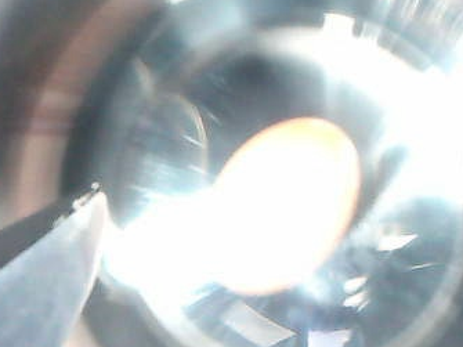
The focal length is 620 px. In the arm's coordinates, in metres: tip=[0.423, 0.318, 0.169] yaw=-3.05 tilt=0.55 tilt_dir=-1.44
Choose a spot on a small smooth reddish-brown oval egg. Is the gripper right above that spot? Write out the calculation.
Small smooth reddish-brown oval egg: pixel (286, 201)
Going straight down, the gripper lands at: (327, 199)
Offset right in the image ≈ -0.017 m
Offset up in the image ≈ -0.001 m
Image right, in the arm's axes = (cos(yaw), sin(yaw)) = (cos(-3.05), sin(-3.05)) = (-0.996, -0.091)
Image up, in the arm's axes = (-sin(yaw), cos(yaw)) = (0.091, -0.996)
Move = offset right * image right + offset up * image up = -0.017 * (-0.996, -0.091) + (-0.001) * (0.091, -0.996) = (0.017, 0.003) m
New position = tip + move = (0.423, 0.318) + (0.017, 0.003) = (0.440, 0.321) m
Distance to move = sqrt(0.017^2 + 0.003^2) = 0.017 m
Lined up (within 0.02 m)? 0.017 < 0.02, so yes
